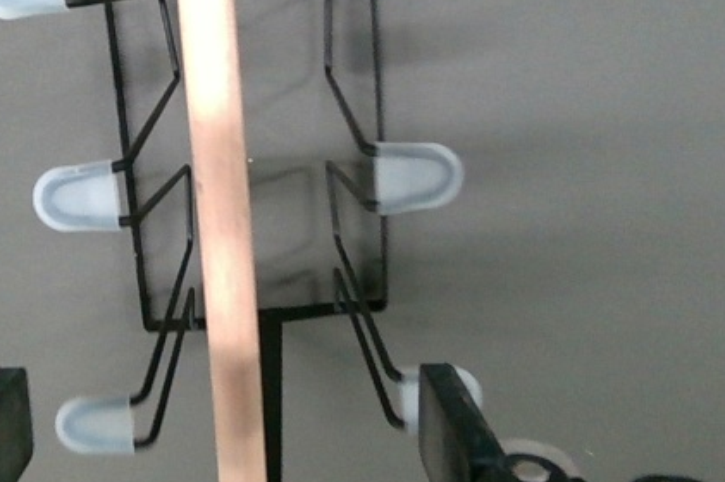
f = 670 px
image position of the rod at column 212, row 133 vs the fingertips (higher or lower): higher
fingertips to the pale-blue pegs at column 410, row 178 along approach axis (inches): 1.4
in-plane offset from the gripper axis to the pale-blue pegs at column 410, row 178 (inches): right by 2.0, then up by 2.1
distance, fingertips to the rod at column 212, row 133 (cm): 6.8
